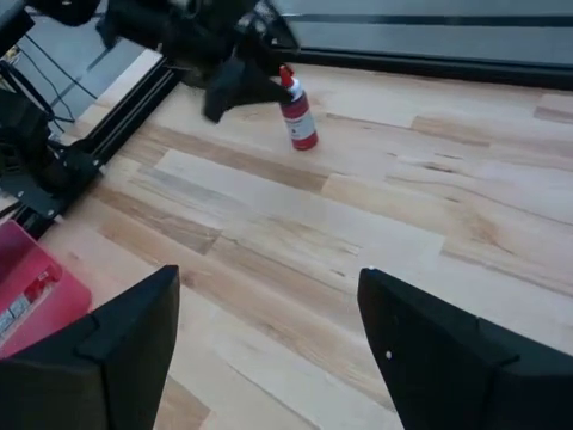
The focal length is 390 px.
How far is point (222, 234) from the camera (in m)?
0.491
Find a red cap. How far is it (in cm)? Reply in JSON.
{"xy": [285, 73], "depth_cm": 45.0}
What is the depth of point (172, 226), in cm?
52.9
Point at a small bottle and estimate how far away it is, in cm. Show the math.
Pixel: (296, 109)
Endpoints: (283, 65), (307, 149)
Size in the image = sqrt((307 - 283)**2 + (149 - 65)**2) = 87 px
Actual size ~ 11.3 cm
Distance from the camera = focal length * actual size / size in the image = 390 * 11.3 / 87 = 50.7 cm
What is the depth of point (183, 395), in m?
0.390
